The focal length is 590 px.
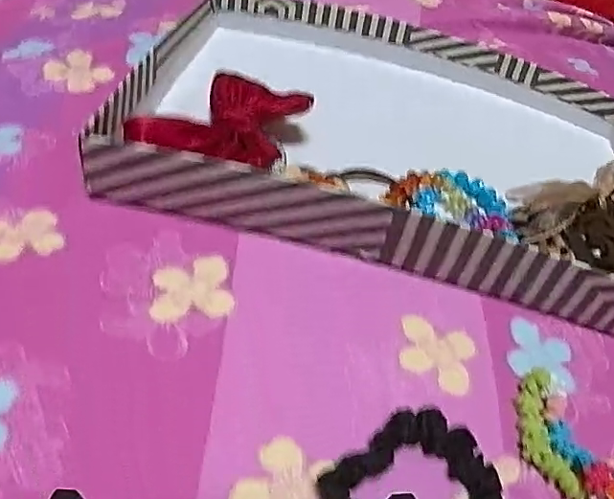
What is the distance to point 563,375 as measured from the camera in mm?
249

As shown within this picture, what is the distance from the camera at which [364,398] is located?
222 millimetres

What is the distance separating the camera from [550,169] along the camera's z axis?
14.66 inches

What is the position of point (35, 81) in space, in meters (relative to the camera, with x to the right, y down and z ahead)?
(-0.172, -0.117, 0.350)

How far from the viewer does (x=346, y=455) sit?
7.77 inches

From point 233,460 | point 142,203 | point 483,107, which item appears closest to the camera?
point 233,460

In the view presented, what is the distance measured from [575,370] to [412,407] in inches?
3.58

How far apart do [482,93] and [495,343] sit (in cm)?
24.4

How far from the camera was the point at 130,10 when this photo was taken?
46.6 centimetres

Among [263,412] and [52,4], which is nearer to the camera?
[263,412]

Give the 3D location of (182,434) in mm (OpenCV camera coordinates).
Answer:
(-44, 65, 198)

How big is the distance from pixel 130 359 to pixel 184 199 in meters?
0.09

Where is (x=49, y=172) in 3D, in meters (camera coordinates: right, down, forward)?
(-0.134, -0.045, 0.292)

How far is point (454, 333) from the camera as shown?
10.02 inches

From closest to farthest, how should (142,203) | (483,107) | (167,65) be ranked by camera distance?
1. (142,203)
2. (167,65)
3. (483,107)

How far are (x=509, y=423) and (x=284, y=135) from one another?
200 millimetres

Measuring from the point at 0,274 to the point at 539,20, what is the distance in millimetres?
573

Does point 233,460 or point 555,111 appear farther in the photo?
point 555,111

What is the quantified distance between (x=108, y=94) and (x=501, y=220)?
247 mm

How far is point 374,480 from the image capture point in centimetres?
19.6

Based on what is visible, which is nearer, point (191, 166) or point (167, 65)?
point (191, 166)

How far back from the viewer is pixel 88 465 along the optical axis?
0.597 ft

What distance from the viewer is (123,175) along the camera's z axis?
0.870 feet
